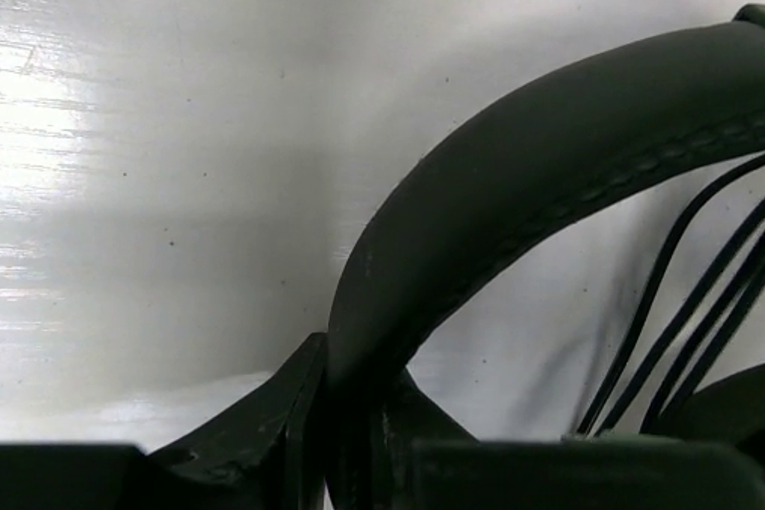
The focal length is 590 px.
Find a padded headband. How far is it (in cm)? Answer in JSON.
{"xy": [649, 112], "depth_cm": 7.9}
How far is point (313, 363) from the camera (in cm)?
11.5
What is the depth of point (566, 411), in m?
0.192
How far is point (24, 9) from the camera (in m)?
0.106
